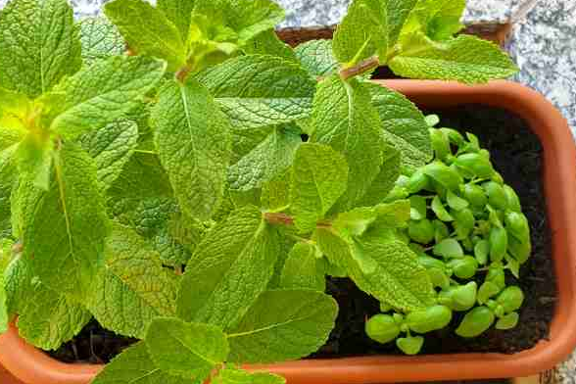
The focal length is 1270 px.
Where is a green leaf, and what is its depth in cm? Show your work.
Location: (68, 226)
Edge pixels: (64, 291), (73, 144)
Size in the image = √((73 − 64)² + (291 − 144)²) = 147 px
Physical size ≈ 7.0 cm
Distance from the camera = focal length × physical size ÷ size in the image = 1270 × 7.0 ÷ 147 = 60.5 cm
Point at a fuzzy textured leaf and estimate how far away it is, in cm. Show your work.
Location: (192, 146)
Edge pixels: (181, 85), (206, 218)
Size in the image = √((206 − 181)² + (218 − 85)²) = 135 px
Physical size ≈ 6.5 cm
Distance from the camera = focal length × physical size ÷ size in the image = 1270 × 6.5 ÷ 135 = 61.1 cm
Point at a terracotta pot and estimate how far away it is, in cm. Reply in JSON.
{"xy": [424, 364], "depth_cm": 84.7}
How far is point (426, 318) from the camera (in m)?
0.83
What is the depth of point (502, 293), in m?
0.86
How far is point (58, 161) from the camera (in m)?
0.60
